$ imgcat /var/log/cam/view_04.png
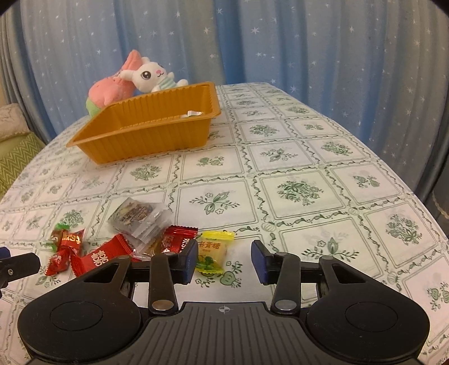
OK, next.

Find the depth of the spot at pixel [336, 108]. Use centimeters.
75.0

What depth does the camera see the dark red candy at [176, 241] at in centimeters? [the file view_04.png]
18.1

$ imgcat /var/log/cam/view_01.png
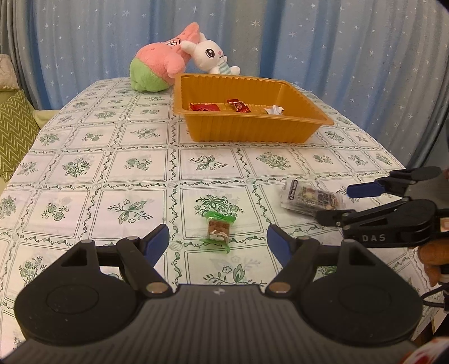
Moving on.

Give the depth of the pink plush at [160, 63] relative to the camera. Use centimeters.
44.1

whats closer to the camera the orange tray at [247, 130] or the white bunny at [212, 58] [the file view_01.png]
orange tray

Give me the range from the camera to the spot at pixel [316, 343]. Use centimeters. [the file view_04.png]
4.0

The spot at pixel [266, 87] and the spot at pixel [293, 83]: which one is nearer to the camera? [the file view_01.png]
spot at pixel [266, 87]

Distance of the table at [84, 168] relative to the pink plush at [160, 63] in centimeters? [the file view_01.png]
32.4

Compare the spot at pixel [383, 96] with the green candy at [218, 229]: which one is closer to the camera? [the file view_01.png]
green candy at [218, 229]

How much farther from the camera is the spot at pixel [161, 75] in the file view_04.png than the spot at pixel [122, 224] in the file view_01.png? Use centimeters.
32.0

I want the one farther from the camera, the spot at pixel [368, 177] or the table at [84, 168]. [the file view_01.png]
spot at pixel [368, 177]

